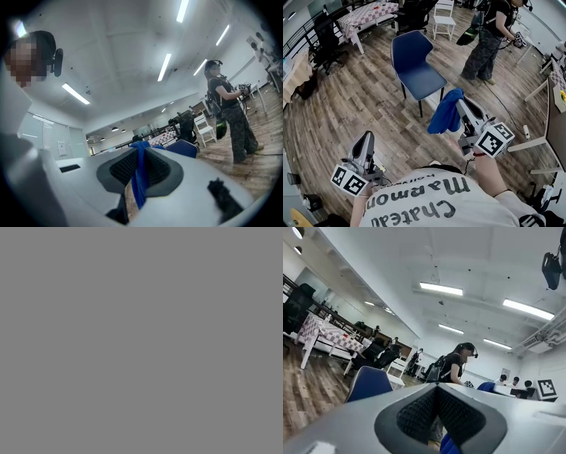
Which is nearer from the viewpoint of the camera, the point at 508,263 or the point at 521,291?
the point at 508,263

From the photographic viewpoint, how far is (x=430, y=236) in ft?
6.899

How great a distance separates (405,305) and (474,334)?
3.721 metres

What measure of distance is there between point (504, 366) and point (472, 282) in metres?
4.566

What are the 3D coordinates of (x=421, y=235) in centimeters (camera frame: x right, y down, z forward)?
(-13.3, -273.4, 214.0)

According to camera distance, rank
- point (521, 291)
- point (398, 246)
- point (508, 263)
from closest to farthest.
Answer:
point (508, 263) < point (521, 291) < point (398, 246)

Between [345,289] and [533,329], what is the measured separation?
28.798ft

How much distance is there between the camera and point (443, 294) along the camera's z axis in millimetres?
3822

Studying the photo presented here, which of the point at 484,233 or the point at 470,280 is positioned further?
the point at 470,280

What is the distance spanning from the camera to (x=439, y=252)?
2444 mm

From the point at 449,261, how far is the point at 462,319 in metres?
2.784

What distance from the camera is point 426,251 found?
2.562m

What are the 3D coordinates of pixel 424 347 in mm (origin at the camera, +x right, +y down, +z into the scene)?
(-27, 397, 6283)

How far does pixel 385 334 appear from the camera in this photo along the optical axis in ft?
20.152

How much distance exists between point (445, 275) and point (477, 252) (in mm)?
1284

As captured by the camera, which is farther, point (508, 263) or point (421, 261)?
point (421, 261)

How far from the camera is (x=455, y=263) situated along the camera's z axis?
2.541 meters

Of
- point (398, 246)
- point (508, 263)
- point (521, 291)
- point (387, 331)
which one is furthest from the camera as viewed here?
point (387, 331)

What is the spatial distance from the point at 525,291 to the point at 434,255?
110.71 inches

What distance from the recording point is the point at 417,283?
13.181 ft

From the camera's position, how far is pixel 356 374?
2.483ft

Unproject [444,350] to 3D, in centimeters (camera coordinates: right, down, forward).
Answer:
(108.1, 54.6, 592.4)

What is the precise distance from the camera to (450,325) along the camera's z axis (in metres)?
5.751
